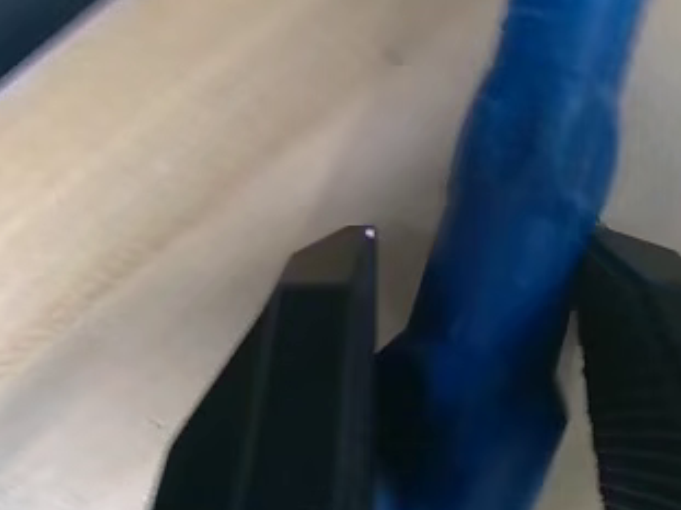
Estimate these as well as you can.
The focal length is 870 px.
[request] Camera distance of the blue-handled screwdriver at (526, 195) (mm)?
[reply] 86
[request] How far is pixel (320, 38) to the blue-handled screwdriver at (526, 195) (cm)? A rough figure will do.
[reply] 4
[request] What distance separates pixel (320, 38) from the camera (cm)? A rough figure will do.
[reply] 11
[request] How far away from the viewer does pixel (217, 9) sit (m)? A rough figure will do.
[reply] 0.11
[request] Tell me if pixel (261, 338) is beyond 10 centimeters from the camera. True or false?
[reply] false
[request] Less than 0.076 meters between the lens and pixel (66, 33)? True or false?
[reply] false
